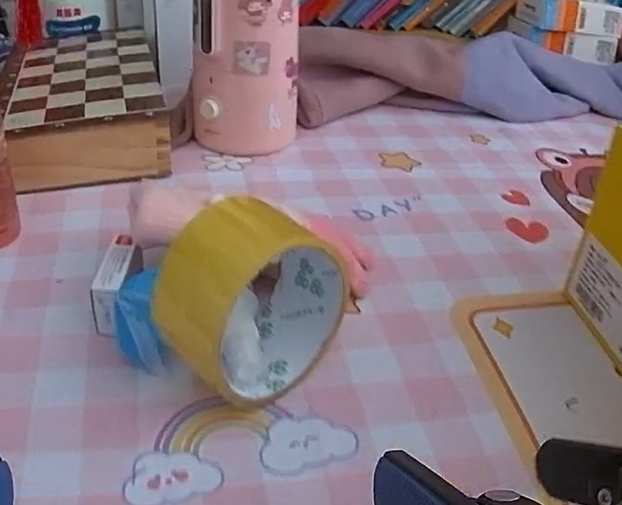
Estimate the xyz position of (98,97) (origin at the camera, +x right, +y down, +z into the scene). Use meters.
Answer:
(-0.162, -0.124, 0.478)

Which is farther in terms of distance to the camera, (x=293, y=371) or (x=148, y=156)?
(x=148, y=156)

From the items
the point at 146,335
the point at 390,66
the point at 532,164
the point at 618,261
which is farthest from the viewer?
the point at 390,66

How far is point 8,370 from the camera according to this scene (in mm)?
297

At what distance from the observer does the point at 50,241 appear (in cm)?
39.4

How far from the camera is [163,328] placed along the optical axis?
0.890ft

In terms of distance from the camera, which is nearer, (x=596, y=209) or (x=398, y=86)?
(x=596, y=209)

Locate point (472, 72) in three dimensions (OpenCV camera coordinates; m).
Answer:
(0.165, -0.180, 0.618)

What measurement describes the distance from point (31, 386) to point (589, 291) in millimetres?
320

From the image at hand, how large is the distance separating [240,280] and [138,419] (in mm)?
91

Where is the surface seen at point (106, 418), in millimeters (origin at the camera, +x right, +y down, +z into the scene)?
(-93, 76, 279)

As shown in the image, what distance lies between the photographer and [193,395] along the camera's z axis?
0.297 m

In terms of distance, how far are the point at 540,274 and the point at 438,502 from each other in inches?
12.97

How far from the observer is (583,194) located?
0.521 meters

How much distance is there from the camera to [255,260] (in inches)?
9.80

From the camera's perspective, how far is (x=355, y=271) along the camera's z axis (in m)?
0.368

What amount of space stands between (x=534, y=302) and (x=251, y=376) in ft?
0.626

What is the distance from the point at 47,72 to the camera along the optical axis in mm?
532

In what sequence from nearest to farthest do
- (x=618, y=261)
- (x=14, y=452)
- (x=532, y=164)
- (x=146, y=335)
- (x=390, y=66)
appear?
(x=14, y=452) → (x=146, y=335) → (x=618, y=261) → (x=532, y=164) → (x=390, y=66)

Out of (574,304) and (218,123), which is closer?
(574,304)

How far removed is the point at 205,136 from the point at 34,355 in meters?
0.258

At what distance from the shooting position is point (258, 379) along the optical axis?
302 millimetres

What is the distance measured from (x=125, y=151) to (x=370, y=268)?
0.196 m
